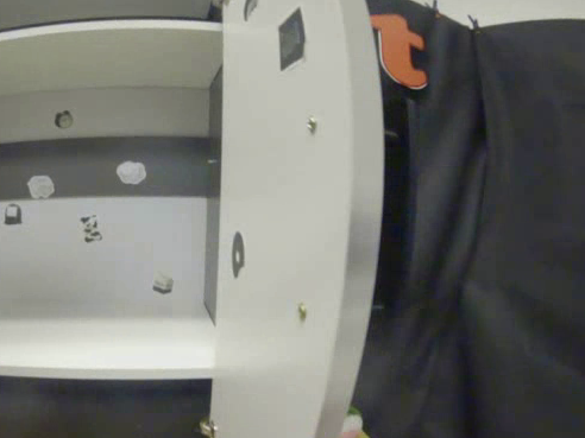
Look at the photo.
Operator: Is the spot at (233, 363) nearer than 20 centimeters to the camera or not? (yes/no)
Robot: no
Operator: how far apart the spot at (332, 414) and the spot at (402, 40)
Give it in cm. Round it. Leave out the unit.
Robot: 104
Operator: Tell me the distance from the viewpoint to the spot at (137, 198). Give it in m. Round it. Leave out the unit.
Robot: 0.62
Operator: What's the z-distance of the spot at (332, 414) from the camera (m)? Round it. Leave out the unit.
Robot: 0.16
